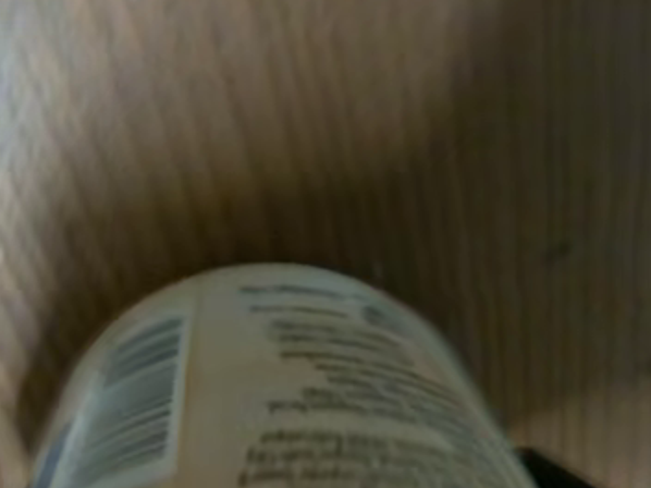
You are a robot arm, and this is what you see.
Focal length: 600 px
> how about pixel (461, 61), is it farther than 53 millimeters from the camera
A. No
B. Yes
B. Yes
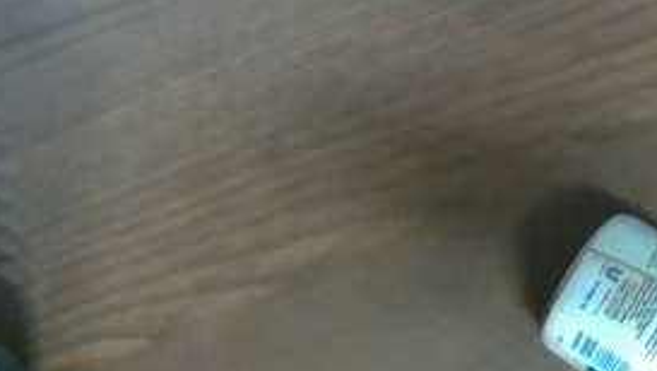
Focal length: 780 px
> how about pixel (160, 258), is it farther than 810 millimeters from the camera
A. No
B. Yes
A. No
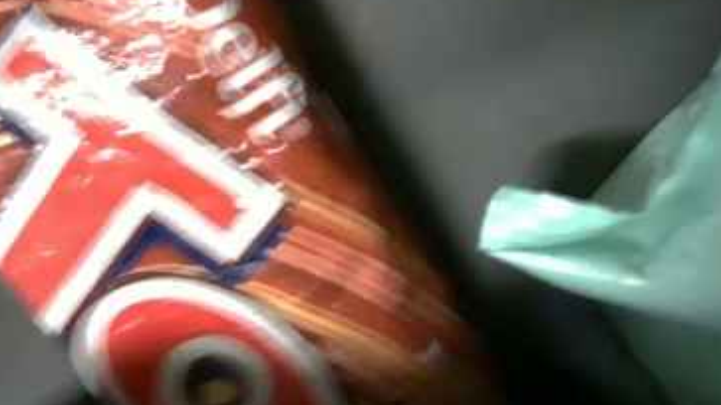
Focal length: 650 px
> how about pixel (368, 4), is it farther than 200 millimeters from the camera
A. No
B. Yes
A. No
